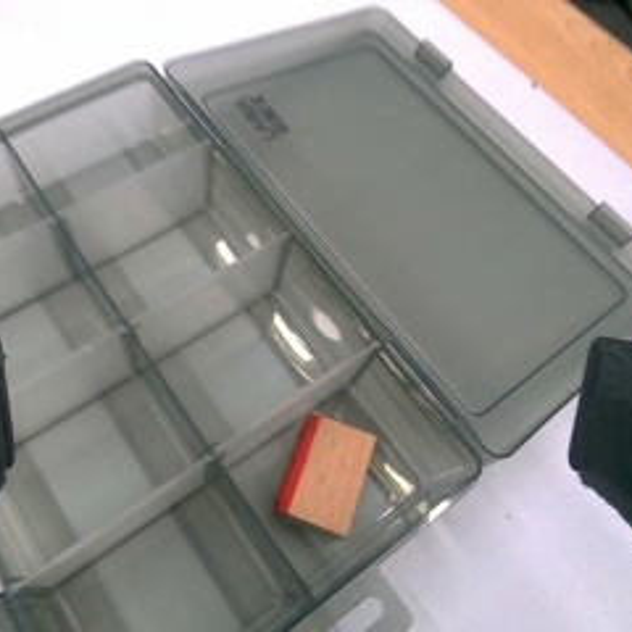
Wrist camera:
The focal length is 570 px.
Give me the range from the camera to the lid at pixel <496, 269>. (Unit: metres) 0.238 m
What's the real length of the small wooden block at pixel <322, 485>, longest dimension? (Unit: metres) 0.035 m
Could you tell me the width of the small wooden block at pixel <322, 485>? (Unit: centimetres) 2.4 cm
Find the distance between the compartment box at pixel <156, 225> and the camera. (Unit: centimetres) 23.3 cm
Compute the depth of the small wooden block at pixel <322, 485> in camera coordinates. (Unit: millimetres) 185 mm
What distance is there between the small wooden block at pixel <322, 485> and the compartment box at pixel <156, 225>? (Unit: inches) 4.7 in
